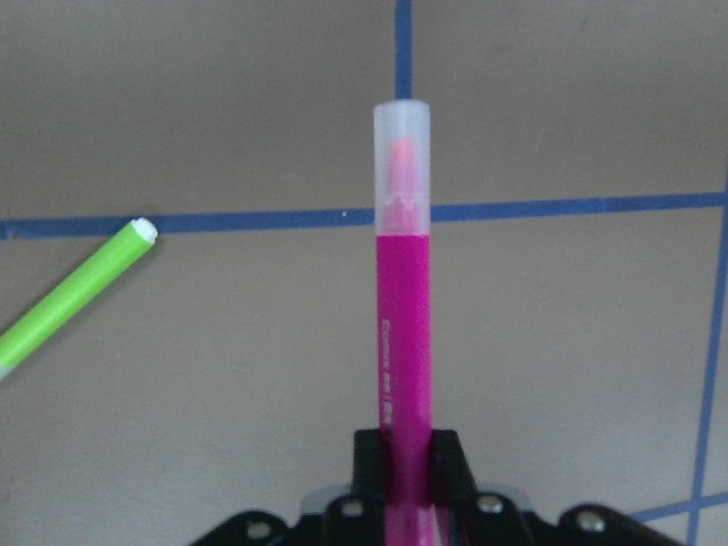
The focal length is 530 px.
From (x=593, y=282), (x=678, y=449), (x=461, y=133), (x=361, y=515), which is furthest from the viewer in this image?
(x=678, y=449)

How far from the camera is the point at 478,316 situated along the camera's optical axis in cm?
33.0

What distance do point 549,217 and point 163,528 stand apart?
29.4cm

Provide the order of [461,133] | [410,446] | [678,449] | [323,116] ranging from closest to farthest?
1. [410,446]
2. [323,116]
3. [461,133]
4. [678,449]

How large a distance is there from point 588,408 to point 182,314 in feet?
0.893

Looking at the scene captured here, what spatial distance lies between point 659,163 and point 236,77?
0.881ft

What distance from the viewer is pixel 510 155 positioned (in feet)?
1.039

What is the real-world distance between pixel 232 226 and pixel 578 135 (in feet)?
0.705

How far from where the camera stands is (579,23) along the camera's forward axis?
0.313m

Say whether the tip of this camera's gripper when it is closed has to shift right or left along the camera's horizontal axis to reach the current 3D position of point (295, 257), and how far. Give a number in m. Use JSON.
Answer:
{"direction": "left", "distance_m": 0.051}

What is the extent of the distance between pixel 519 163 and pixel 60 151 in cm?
24.9

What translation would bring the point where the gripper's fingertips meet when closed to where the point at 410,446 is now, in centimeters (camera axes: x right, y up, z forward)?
(0.0, 1.1, -1.8)

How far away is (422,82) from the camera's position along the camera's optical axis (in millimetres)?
296

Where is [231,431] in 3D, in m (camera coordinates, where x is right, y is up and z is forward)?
(-0.077, -0.091, 0.302)

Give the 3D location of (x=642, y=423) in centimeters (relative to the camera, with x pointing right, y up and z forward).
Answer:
(19.7, -10.7, 37.6)

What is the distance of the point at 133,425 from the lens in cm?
28.8

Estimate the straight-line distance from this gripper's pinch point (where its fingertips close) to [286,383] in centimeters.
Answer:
15.7

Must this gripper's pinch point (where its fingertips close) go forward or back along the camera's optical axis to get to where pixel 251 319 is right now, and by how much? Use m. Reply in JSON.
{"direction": "forward", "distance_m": 0.134}

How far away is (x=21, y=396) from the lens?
0.272 meters

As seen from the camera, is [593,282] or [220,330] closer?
[220,330]

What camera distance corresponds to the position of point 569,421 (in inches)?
14.17

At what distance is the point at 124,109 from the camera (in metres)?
0.262

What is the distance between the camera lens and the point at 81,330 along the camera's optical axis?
0.898 ft

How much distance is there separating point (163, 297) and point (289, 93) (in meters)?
0.127

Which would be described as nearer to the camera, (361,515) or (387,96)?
(361,515)

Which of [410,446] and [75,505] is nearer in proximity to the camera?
[410,446]

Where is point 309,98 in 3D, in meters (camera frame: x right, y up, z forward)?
(-0.030, 0.093, 0.283)
